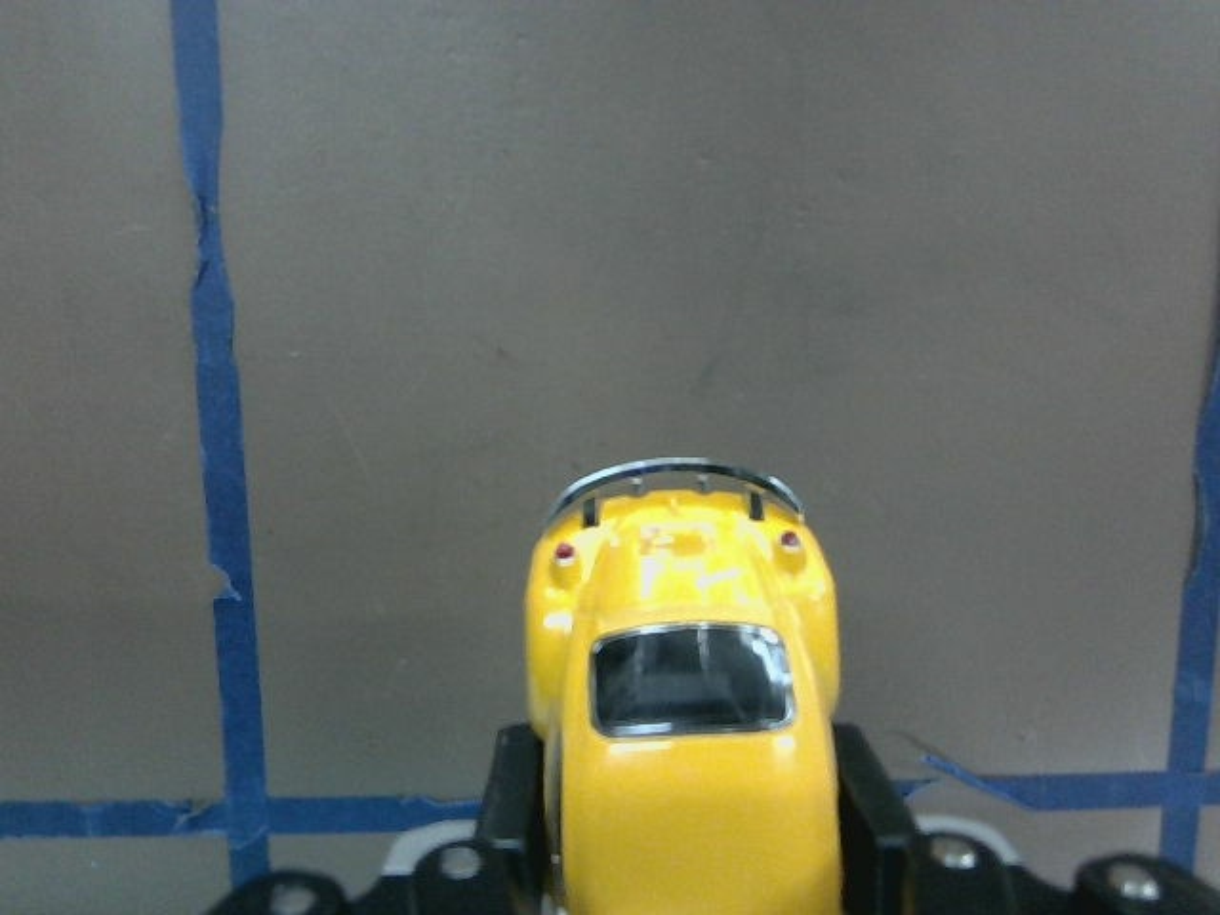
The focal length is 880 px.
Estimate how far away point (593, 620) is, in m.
0.12
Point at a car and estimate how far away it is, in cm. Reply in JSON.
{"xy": [683, 708], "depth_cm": 11.3}
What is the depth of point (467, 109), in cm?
19.9
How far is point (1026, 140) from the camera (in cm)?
20.3
